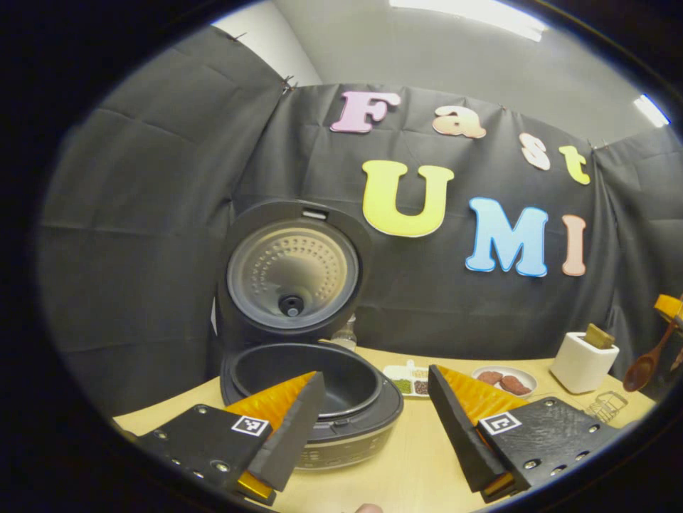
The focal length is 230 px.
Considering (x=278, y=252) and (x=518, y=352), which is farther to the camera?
(x=518, y=352)

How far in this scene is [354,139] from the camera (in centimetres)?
83.5

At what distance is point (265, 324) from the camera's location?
370 mm

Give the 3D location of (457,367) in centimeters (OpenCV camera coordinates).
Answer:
(39.5, 44.9, 63.8)

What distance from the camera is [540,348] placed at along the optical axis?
65.8 centimetres

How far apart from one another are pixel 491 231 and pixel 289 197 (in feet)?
2.647

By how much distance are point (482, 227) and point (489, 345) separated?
55.3cm

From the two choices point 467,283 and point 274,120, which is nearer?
point 467,283

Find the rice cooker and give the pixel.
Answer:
[354,435]

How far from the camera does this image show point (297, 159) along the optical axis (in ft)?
2.901

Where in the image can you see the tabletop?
(417,456)

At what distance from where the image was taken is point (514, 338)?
0.691 metres

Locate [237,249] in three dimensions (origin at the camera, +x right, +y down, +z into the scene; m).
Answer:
(-0.150, -0.012, 0.301)

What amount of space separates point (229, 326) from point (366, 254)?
27.9 cm

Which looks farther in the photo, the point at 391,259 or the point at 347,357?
the point at 391,259

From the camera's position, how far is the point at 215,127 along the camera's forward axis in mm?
685

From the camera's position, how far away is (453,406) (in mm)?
76

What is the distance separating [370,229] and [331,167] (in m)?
0.339

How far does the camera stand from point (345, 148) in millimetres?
842
